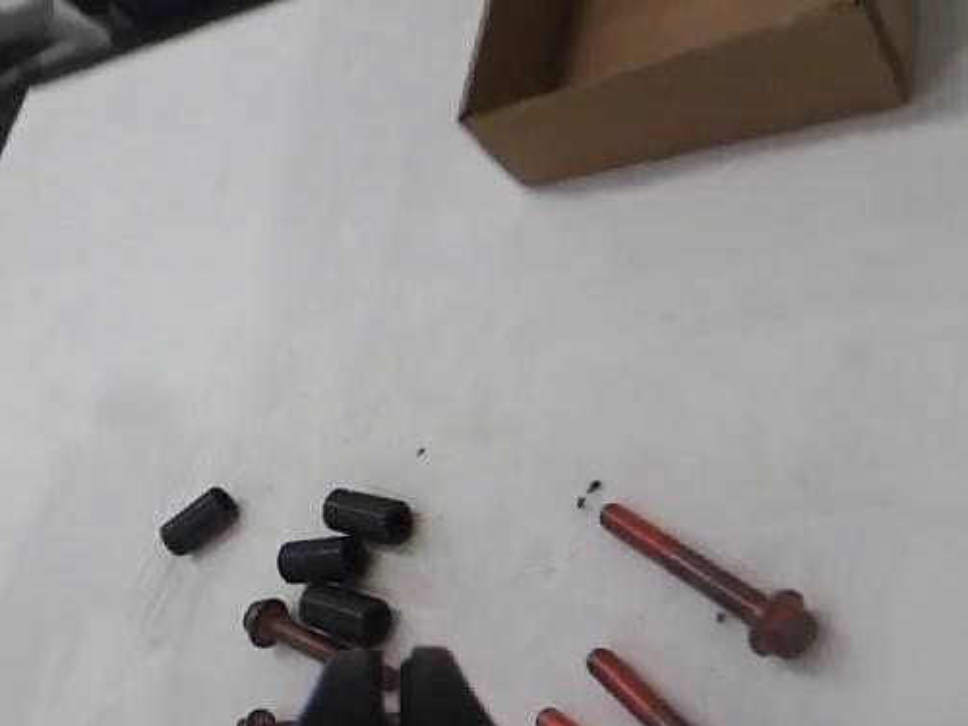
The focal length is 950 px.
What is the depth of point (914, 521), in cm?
25.8
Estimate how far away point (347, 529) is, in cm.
37.0
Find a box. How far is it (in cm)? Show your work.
Location: (583, 86)
Edges: (465, 91), (910, 91)
Size in pixels = 910 − 465 = 445 px
Physical size ≈ 14.9 cm
Depth = focal length × physical size / size in pixels = 950 × 14.9 / 445 = 31.8 cm
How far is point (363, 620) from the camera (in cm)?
33.9
